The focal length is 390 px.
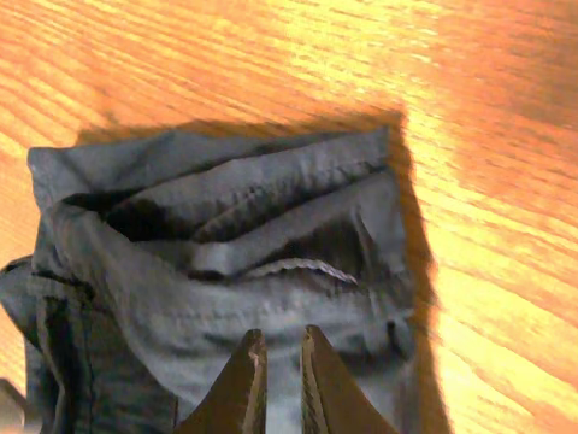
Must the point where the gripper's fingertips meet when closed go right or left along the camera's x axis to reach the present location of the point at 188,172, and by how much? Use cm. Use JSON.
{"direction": "left", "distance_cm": 5.4}

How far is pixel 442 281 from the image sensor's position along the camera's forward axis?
0.633 ft

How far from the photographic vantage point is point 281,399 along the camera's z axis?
196 millimetres

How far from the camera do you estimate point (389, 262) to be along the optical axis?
0.619 feet

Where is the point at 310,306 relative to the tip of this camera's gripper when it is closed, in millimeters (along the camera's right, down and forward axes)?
(12, 8, 89)

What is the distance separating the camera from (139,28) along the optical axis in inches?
9.19

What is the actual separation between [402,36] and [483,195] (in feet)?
0.282

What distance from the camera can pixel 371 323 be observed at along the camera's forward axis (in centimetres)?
18.5

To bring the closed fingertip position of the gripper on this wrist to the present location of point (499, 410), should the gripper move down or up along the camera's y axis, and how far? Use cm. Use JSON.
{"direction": "down", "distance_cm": 5.9}

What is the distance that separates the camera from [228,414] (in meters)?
0.058

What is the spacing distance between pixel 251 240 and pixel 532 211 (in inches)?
5.16

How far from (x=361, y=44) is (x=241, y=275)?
13.0cm

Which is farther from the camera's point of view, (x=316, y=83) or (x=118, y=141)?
(x=118, y=141)

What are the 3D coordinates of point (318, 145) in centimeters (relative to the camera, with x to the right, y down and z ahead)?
(1.4, -3.5, 19.2)

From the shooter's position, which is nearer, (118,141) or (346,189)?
(346,189)

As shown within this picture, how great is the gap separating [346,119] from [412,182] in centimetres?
4.6

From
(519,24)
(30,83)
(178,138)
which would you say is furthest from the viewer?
(30,83)

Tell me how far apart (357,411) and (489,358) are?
0.531 ft

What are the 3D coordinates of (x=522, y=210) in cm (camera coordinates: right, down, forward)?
(10.7, -0.3, 18.0)

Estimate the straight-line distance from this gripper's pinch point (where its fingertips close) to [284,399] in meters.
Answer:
0.116

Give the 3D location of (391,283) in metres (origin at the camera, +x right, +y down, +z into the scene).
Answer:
(0.049, 0.032, 0.187)

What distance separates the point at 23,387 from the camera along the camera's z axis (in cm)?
28.4

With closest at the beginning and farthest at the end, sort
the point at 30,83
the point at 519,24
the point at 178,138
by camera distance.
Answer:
the point at 519,24, the point at 178,138, the point at 30,83

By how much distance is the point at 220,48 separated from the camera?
21.9cm

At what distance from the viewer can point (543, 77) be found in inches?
6.84

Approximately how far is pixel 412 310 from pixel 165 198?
0.141 metres

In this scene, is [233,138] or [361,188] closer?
[361,188]
